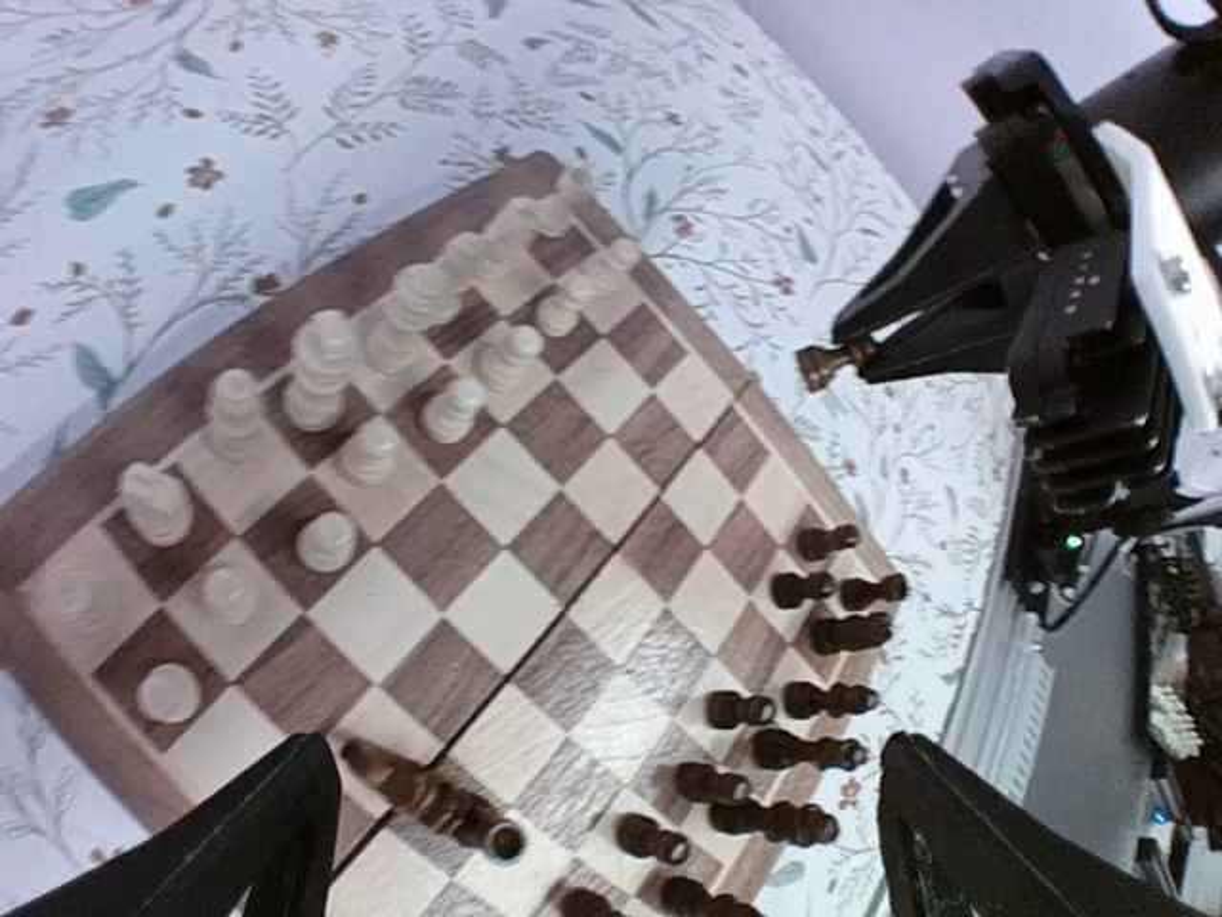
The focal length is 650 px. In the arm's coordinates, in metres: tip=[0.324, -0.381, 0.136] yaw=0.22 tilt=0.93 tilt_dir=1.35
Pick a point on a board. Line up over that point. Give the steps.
Board: at (537, 616)
Going straight down, the gripper lands at: (432, 729)
Error right in the image ~ 0.034 m
Error up in the image ~ 0.037 m
Image right, in the arm's axes = (cos(yaw), sin(yaw)) = (cos(0.22), sin(0.22)) = (0.976, 0.218)
Image up, in the arm's axes = (-sin(yaw), cos(yaw)) = (-0.218, 0.976)
Move = error right * image right + error up * image up = 0.034 * (0.976, 0.218) + 0.037 * (-0.218, 0.976) = (0.025, 0.044) m
Goal = tip + move = (0.324, -0.381) + (0.025, 0.044) = (0.349, -0.337) m
Distance to move = sqrt(0.025**2 + 0.044**2) = 0.051 m
Lined up already (within 0.02 m)? 0.051 >= 0.02, so no
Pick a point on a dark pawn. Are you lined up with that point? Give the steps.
Dark pawn: at (791, 587)
Going straight down, the gripper lands at: (432, 729)
Error right in the image ~ 0.144 m
Error up in the image ~ 0.053 m
Image right, in the arm's axes = (cos(yaw), sin(yaw)) = (cos(0.22), sin(0.22)) = (0.976, 0.218)
Image up, in the arm's axes = (-sin(yaw), cos(yaw)) = (-0.218, 0.976)
Move = error right * image right + error up * image up = 0.144 * (0.976, 0.218) + 0.053 * (-0.218, 0.976) = (0.129, 0.083) m
Goal = tip + move = (0.324, -0.381) + (0.129, 0.083) = (0.453, -0.298) m
Distance to move = sqrt(0.129**2 + 0.083**2) = 0.153 m
Lined up (within 0.02 m)? 0.153 >= 0.02, so no
